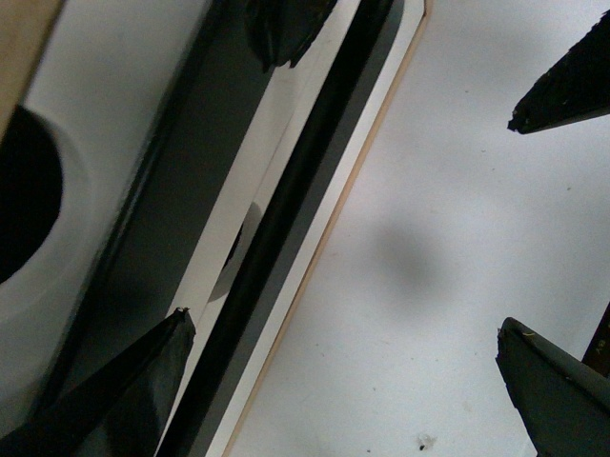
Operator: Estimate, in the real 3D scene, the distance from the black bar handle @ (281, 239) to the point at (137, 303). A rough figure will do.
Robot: 4 centimeters
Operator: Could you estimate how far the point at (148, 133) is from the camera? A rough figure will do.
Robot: 8 centimeters
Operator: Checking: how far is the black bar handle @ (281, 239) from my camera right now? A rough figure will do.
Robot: 8 centimeters
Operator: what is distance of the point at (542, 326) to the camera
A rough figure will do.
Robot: 20 centimeters
